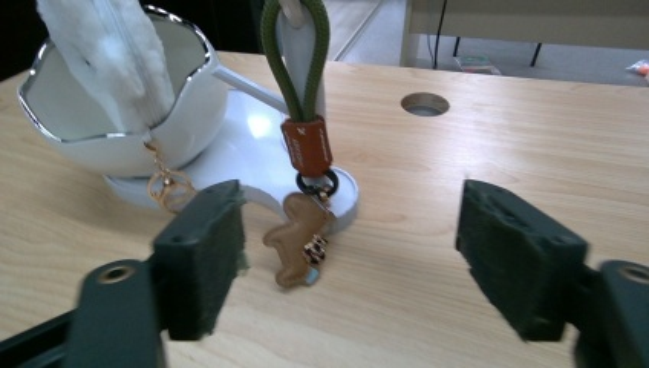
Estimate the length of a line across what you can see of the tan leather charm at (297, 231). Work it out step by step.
Actual span ≈ 5.6 cm
Edges: (282, 286), (307, 196)
Apparent span = sqrt((307 - 282)^2 + (286 - 196)^2) = 93 px
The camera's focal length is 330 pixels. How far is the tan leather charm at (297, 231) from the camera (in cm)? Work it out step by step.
Distance = focal length * actual span / apparent span = 330 * 5.6 / 93 = 19.9 cm
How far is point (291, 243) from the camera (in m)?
0.20
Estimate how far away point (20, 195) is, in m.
0.28
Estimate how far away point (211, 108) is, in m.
0.24
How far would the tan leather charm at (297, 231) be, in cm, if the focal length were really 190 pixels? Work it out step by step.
Distance = focal length * actual span / apparent span = 190 * 5.6 / 93 = 11.4 cm
